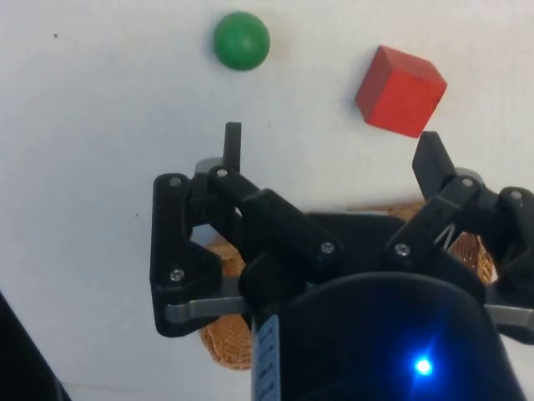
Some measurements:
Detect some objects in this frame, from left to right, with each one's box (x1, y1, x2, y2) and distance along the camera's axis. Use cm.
- brown wicker basket: [200, 203, 493, 370]; 57.8 cm
- green ball: [214, 12, 270, 70]; 37.8 cm
- red cube: [355, 46, 447, 138]; 39.6 cm

